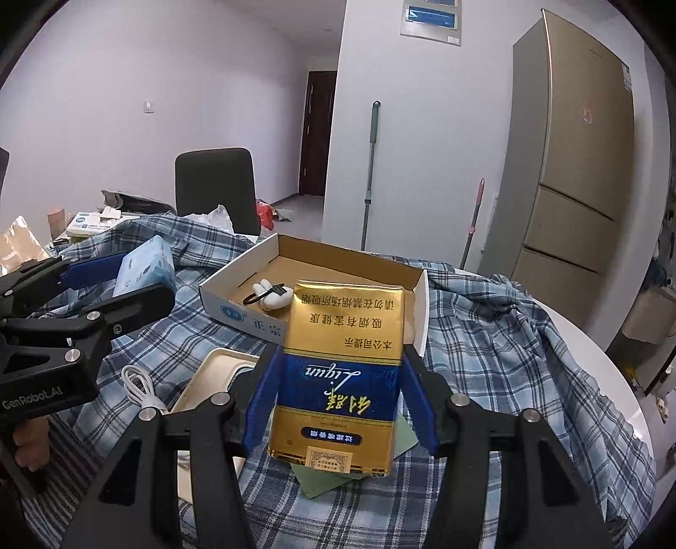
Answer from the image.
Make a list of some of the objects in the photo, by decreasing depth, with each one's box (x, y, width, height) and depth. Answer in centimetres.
1. black chair: [175, 148, 86, 88]; 93.6 cm
2. white plastic bag: [185, 204, 49, 30]; 48.6 cm
3. white cardboard box: [199, 234, 230, 122]; 41.7 cm
4. beige plastic tray: [171, 348, 88, 155]; 21.3 cm
5. white coiled cable: [121, 365, 69, 104]; 17.6 cm
6. green paper: [291, 413, 127, 86]; 13.8 cm

